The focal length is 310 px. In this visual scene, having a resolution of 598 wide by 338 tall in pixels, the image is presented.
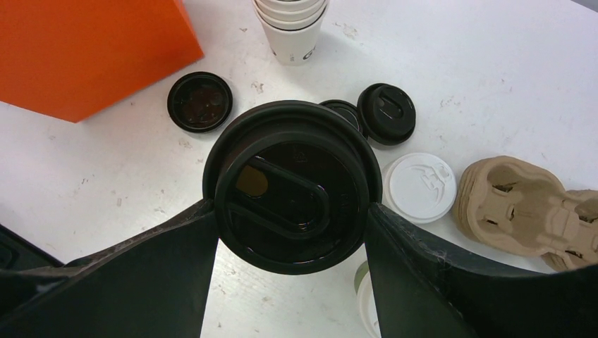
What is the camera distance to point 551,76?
444 mm

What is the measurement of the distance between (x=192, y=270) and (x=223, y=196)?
3.4cm

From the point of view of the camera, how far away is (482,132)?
43.4 cm

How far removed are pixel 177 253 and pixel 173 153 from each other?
1.224 feet

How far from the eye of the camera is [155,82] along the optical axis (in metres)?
0.447

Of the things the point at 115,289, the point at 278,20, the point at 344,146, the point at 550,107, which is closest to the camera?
the point at 115,289

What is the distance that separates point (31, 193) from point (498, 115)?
68.2 centimetres

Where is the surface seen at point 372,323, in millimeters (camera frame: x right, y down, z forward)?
(72, 146, 287)

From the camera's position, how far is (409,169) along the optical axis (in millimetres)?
377

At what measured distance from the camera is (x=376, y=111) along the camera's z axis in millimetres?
394

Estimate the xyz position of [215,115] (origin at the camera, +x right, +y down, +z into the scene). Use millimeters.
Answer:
(-115, -75, 433)

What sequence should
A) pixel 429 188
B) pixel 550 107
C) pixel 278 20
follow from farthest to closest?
pixel 550 107 > pixel 429 188 > pixel 278 20

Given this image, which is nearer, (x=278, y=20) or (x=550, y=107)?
(x=278, y=20)

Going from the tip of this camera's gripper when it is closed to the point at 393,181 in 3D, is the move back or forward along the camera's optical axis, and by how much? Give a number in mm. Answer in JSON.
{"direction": "forward", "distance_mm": 227}

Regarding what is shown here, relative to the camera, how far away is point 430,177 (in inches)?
14.80

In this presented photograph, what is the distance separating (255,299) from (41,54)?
36.5 cm

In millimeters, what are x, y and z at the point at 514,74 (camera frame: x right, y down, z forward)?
(320, -138, 445)

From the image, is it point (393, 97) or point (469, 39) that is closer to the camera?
point (393, 97)

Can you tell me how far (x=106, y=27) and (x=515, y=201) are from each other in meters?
0.512

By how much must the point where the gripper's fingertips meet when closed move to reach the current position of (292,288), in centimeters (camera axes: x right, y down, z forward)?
(-0.3, 14.3, 26.1)

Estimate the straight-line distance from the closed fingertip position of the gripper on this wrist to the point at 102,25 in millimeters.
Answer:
292

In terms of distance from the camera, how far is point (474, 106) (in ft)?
1.442

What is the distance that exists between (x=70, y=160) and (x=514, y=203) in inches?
24.04

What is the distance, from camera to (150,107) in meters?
0.448

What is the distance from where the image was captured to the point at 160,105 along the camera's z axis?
17.62 inches

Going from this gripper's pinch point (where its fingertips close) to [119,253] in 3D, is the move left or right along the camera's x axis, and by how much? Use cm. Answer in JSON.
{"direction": "left", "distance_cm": 4.3}
